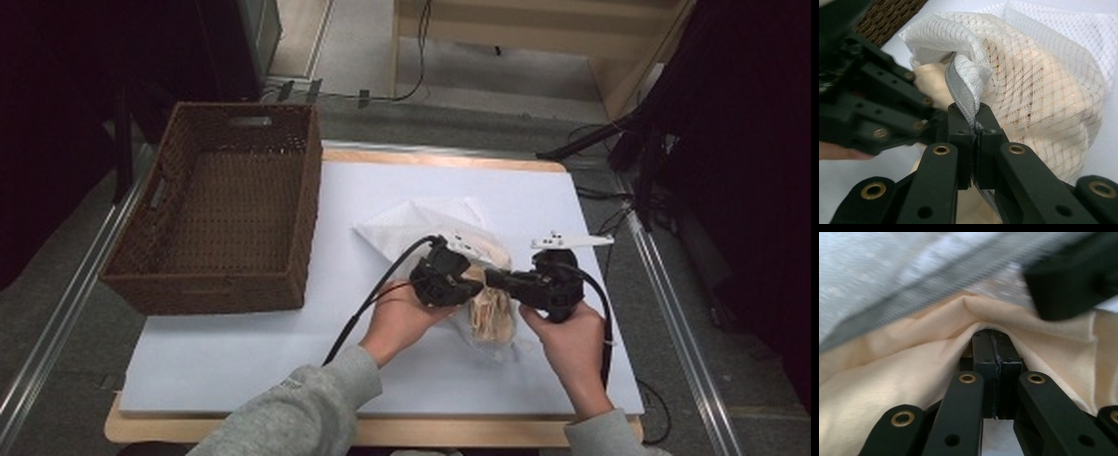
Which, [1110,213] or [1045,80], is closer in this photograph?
[1110,213]

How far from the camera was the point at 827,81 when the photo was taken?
98mm

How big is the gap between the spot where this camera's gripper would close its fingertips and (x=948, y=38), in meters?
0.055

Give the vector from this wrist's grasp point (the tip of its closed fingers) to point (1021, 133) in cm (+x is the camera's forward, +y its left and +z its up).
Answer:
(2.5, -3.4, -0.6)

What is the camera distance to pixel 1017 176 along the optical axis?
62mm

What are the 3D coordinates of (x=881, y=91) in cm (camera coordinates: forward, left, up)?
(12.5, 5.6, 1.3)

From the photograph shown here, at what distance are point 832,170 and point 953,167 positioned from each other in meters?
0.272

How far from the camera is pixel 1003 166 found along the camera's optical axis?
71 mm

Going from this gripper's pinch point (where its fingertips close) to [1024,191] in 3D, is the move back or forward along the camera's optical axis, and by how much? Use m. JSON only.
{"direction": "back", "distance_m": 0.056}

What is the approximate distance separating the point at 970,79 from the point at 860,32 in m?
0.294

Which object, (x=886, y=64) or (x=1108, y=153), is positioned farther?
(x=1108, y=153)

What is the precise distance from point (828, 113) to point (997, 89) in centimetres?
10.0

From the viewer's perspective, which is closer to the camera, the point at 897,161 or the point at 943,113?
the point at 943,113

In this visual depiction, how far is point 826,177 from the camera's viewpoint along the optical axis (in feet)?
0.843

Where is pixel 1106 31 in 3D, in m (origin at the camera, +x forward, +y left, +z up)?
(0.261, -0.169, 0.100)

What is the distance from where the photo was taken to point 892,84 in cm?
12.4

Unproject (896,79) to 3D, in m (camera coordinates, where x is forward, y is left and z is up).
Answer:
(0.127, 0.047, 0.021)

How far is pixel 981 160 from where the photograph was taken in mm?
81

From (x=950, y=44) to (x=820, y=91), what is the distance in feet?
0.245

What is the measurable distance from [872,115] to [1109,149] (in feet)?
0.680

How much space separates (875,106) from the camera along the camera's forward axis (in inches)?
4.34

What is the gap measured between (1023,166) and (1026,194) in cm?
1.2

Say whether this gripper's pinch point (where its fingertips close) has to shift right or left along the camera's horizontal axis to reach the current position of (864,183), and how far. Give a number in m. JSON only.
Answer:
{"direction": "left", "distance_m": 0.032}

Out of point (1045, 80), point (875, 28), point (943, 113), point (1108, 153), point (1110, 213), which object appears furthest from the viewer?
point (875, 28)

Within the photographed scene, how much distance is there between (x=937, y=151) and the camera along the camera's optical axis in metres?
0.074

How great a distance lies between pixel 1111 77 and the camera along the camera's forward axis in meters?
0.231

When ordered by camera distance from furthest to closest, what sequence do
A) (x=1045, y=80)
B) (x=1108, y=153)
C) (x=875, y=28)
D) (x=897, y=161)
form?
1. (x=875, y=28)
2. (x=897, y=161)
3. (x=1108, y=153)
4. (x=1045, y=80)
